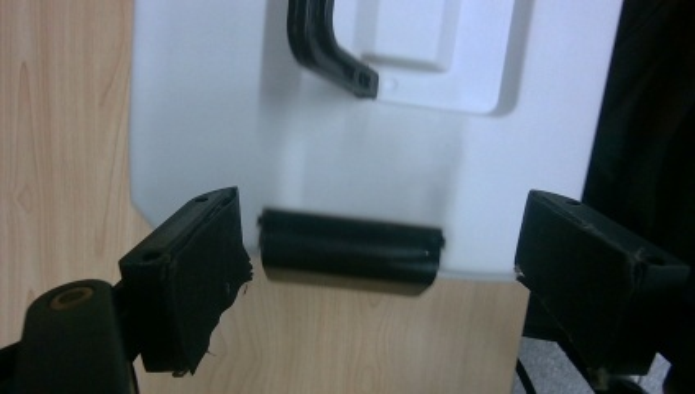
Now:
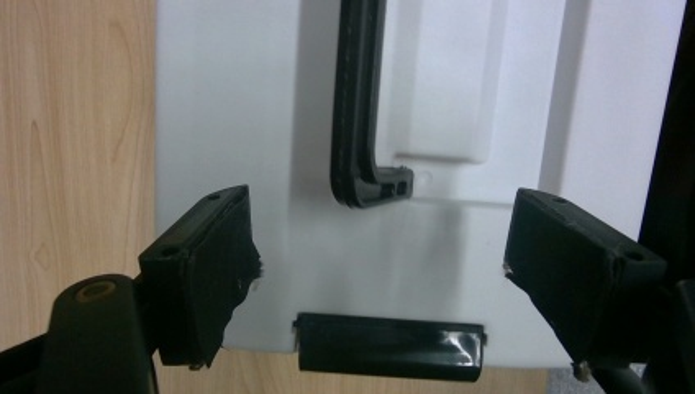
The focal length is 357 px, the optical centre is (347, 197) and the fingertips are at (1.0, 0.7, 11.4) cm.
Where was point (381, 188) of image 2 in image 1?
[343, 69]
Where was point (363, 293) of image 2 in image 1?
[326, 190]
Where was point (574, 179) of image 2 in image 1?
[531, 93]
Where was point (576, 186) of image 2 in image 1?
[533, 97]
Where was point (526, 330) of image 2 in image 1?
[484, 238]
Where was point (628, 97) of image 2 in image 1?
[583, 13]
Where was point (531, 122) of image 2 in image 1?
[493, 33]
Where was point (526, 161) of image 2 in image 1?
[487, 71]
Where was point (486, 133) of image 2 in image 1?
[449, 39]
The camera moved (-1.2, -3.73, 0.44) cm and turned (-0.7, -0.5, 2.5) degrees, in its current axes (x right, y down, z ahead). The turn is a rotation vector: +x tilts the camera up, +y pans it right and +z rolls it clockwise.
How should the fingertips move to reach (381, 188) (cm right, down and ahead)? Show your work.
Same point in image 1: (343, 69)
Lens distortion: small
Without the rotation = (343, 69) rotated by (0.7, 0.5, -2.5) degrees = (340, 64)
Parallax in y = 64 − 188 = -124 px
Pixels from centre = 64 − 197 = -133 px
Depth = (focal length × move down − pixels from centre × move ahead) ÷ parallax = (357 × (-3.73) − (-133) × 0.44) ÷ (-124) = (-1331.61 − (-58.52)) ÷ (-124) = -1273.09 ÷ (-124) = 10.3 cm
Right of the camera = (x − centre x) × depth ÷ focal length = (381 − 347) × 10.3 ÷ 357 = 1.0 cm
Down from the camera = (y − centre y) × depth ÷ focal length = (188 − 197) × 10.3 ÷ 357 = -0.3 cm
From the fingertips = (right, down, depth) − fingertips = (1.0, -0.3, 10.3) − (1.0, 0.7, 11.4) = (0.0, -1.0, -1.1) cm
Between the fingers? maybe
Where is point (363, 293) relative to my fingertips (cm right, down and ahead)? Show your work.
Same point in image 1: (326, 190)
Lens distortion: small
Without the rotation = (326, 190) rotated by (0.7, 0.5, -2.5) degrees = (329, 186)
Parallax in y = 186 − 293 = -107 px
Pixels from centre = 186 − 197 = -11 px
Depth = (focal length × move down − pixels from centre × move ahead) ÷ parallax = (357 × (-3.73) − (-11) × 0.44) ÷ (-107) = (-1331.61 − (-4.84)) ÷ (-107) = -1326.77 ÷ (-107) = 12.4 cm
Right of the camera = (x − centre x) × depth ÷ focal length = (363 − 347) × 12.4 ÷ 357 = 0.6 cm
Down from the camera = (y − centre y) × depth ÷ focal length = (293 − 197) × 12.4 ÷ 357 = 3.3 cm
From the fingertips = (right, down, depth) − fingertips = (0.6, 3.3, 12.4) − (1.0, 0.7, 11.4) = (-0.4, 2.6, 1.0) cm
Between the fingers? no
